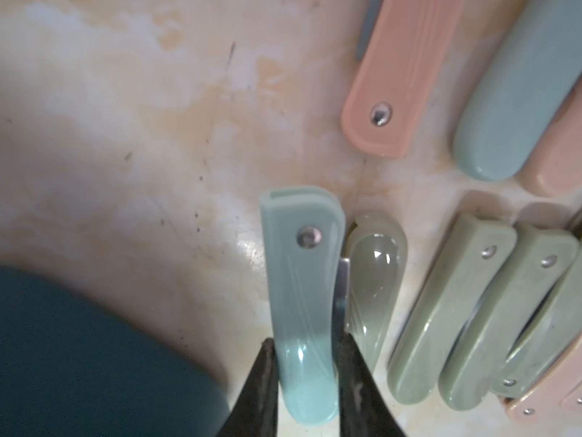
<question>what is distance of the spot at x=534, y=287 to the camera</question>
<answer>3.5 inches</answer>
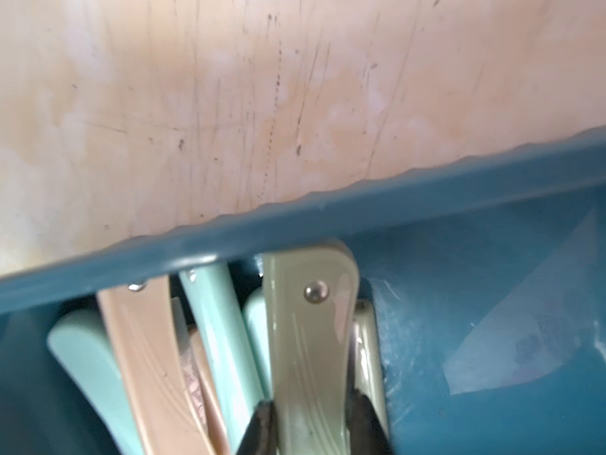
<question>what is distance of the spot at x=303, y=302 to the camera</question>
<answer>3.1 inches</answer>
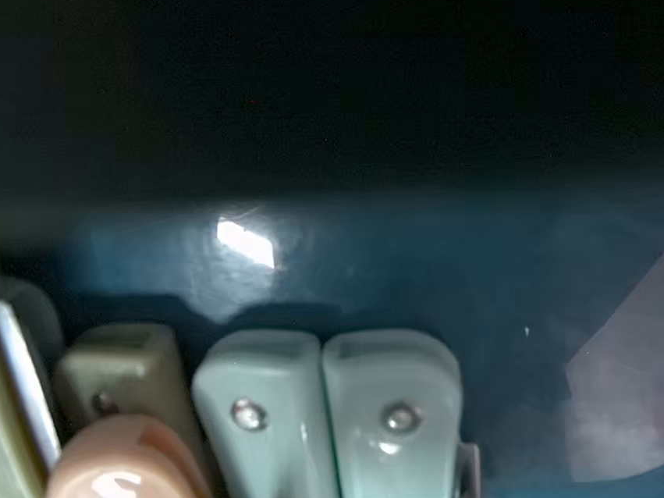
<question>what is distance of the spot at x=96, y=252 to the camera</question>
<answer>3.6 inches</answer>
